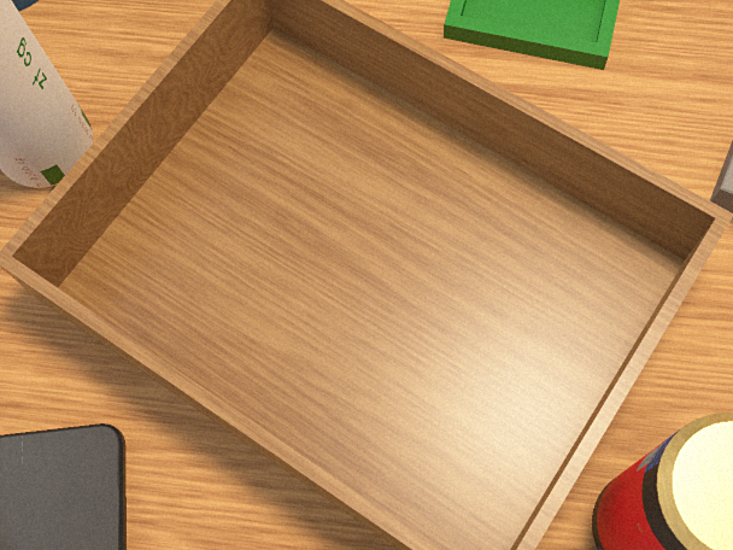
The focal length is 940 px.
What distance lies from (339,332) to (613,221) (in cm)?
15.3

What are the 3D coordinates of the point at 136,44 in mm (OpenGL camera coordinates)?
(-131, 132, -541)

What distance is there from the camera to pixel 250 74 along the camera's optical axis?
52.7 cm

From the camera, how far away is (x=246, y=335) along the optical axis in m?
0.473

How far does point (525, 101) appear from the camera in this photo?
452 mm

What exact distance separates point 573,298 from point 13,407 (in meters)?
0.284

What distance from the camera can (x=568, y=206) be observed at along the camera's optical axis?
1.604ft

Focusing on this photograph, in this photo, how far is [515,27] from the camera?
1.697ft

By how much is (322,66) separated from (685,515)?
1.055 feet

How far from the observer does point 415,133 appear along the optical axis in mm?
508

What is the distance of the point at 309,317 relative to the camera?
474 mm

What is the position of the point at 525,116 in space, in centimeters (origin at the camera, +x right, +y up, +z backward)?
(7.7, 7.7, -45.3)

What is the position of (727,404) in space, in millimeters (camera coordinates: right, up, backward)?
(175, -63, -451)

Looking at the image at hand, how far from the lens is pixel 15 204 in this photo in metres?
0.508

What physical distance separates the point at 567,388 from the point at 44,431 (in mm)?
254

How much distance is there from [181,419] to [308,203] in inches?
5.07

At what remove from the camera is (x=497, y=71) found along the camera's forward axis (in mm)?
523
